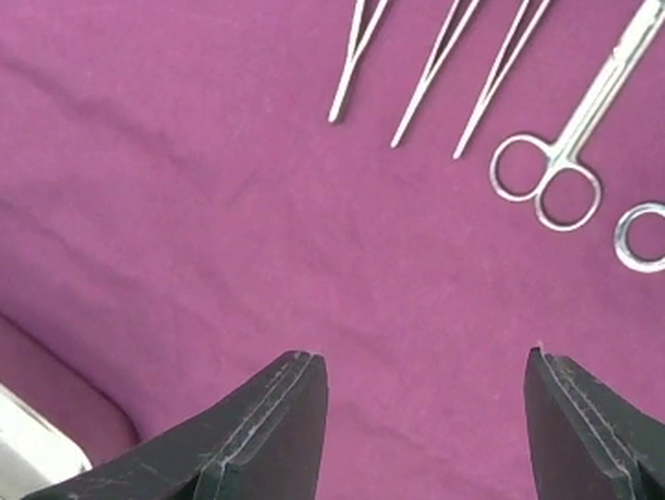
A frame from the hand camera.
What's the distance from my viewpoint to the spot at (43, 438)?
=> 0.478 metres
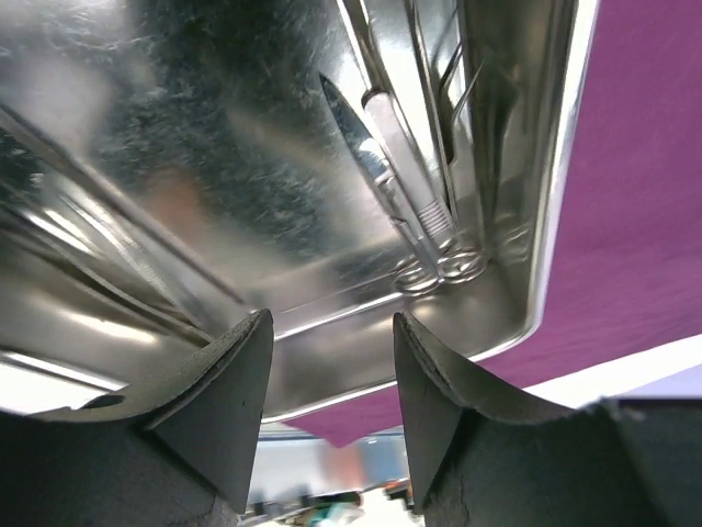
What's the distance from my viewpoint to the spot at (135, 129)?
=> 0.116 metres
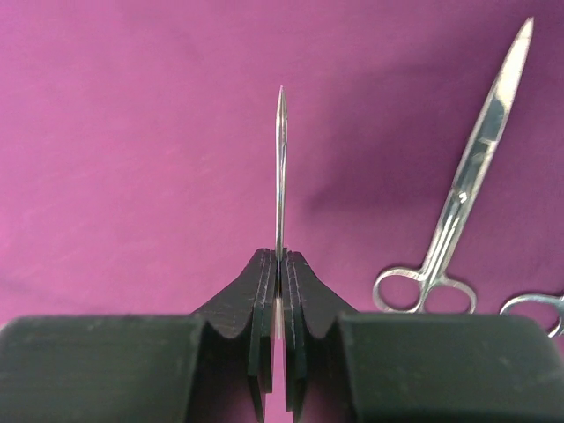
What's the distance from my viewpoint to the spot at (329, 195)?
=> 0.166 metres
